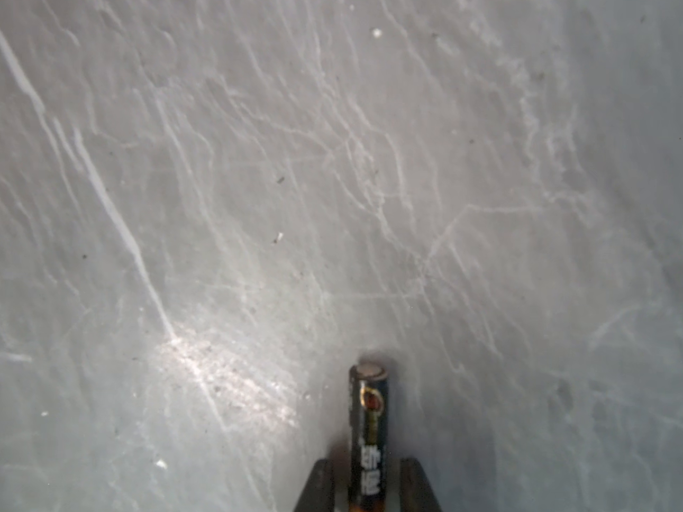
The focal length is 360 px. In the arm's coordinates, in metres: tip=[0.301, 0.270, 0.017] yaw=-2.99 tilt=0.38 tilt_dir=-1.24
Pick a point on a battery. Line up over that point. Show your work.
Battery: at (370, 380)
Going straight down, the gripper lands at: (369, 477)
Offset right in the image ≈ 0.001 m
Offset up in the image ≈ 0.026 m
Image right, in the arm's axes = (cos(yaw), sin(yaw)) = (cos(-2.99), sin(-2.99)) = (-0.989, -0.151)
Image up, in the arm's axes = (-sin(yaw), cos(yaw)) = (0.151, -0.989)
Move = offset right × image right + offset up × image up = 0.001 × (-0.989, -0.151) + 0.026 × (0.151, -0.989) = (0.003, -0.026) m
Goal = tip + move = (0.301, 0.270) + (0.003, -0.026) = (0.304, 0.244) m
Length of the move = √(0.003² + (-0.026)²) = 0.026 m
Lined up to begin with (within 0.02 m)? 0.026 ≥ 0.02, so no
